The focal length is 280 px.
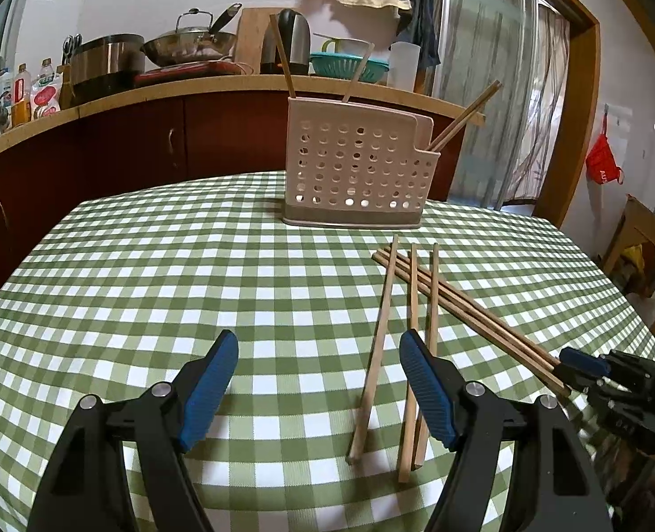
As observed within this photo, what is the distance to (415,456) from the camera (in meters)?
0.122

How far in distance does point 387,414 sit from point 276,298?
125 mm

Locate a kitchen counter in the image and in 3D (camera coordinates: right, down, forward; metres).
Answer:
(185,88), at (-0.325, -0.412, 0.475)

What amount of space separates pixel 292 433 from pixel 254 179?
17.62 inches

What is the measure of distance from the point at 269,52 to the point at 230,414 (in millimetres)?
825

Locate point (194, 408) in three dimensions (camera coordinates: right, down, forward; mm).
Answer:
(-41, 44, 69)

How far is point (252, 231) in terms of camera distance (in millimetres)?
302

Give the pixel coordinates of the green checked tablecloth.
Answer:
(151, 289)

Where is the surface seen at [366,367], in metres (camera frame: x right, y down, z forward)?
(0.027, 0.069, 0.176)

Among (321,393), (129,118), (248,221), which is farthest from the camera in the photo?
(129,118)

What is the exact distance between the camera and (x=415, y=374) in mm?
98

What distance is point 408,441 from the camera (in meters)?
0.128

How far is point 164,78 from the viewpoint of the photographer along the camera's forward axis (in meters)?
0.525

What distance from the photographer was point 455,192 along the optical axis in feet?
5.367

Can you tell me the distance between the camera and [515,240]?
1.249 feet

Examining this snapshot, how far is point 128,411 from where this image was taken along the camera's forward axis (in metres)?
0.061

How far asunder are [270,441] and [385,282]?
170 mm

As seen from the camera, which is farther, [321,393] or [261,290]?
[261,290]

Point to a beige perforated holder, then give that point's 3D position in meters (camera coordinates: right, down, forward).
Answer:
[356,172], at (0.032, -0.102, 0.289)

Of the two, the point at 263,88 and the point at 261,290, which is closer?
the point at 261,290
